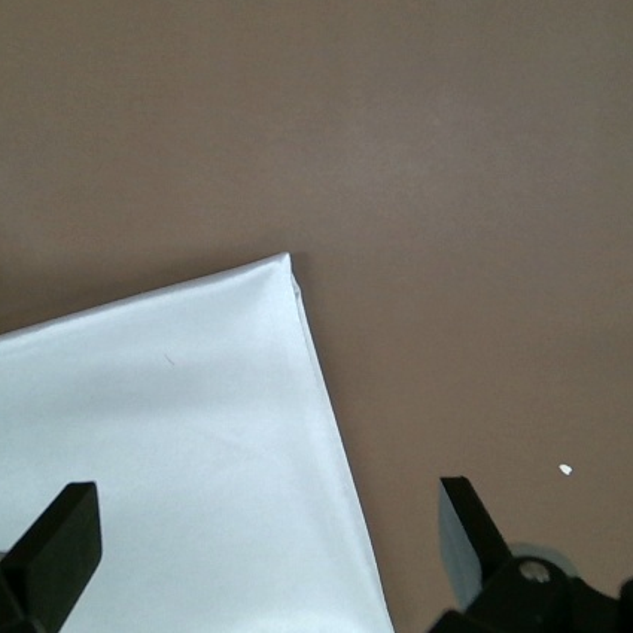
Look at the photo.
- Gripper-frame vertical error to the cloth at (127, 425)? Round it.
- Down 0.09 meters.
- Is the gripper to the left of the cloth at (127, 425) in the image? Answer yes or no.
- no
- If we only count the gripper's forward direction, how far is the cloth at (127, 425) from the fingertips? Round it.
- Approx. 0.29 meters.
